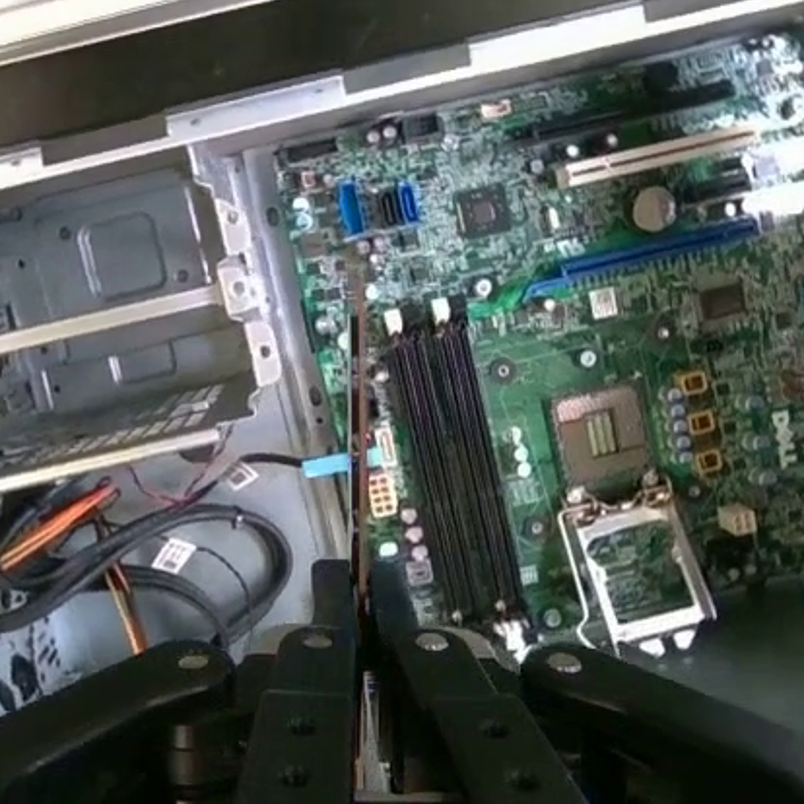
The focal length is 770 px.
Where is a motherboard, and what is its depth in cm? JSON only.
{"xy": [587, 290], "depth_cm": 34.6}
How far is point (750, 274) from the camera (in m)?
0.347
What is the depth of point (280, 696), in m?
0.096
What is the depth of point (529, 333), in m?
0.347
